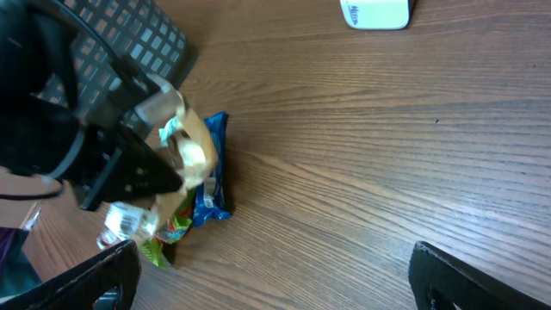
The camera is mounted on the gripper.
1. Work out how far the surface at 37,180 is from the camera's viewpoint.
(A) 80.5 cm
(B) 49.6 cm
(A)
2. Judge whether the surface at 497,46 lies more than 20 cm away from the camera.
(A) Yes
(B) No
(A)
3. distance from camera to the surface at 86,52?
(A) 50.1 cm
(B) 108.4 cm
(A)
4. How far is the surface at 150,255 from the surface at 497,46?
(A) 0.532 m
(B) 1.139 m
(A)
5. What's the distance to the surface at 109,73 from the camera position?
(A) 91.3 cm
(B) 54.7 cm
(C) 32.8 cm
(B)
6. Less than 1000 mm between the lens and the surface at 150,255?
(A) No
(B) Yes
(B)
